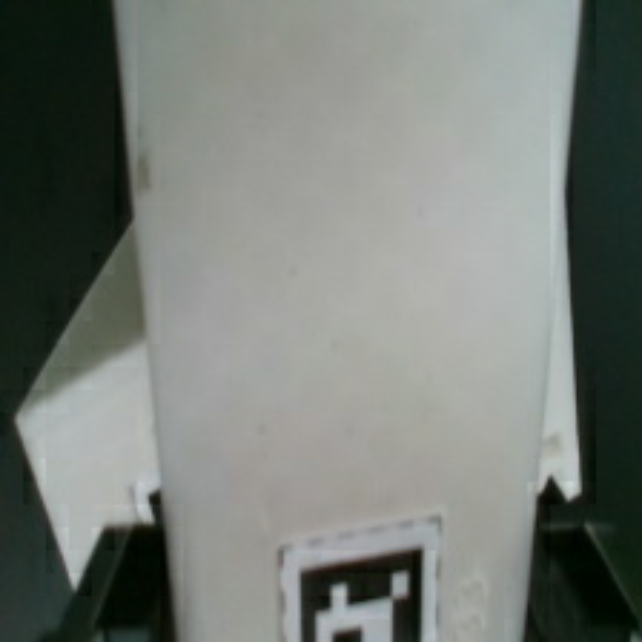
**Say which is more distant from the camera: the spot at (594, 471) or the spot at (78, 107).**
the spot at (594, 471)

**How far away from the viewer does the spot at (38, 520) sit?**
approximately 24.3 centimetres

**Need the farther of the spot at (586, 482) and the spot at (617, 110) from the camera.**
the spot at (586, 482)

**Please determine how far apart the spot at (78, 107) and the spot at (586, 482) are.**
approximately 30.6 centimetres

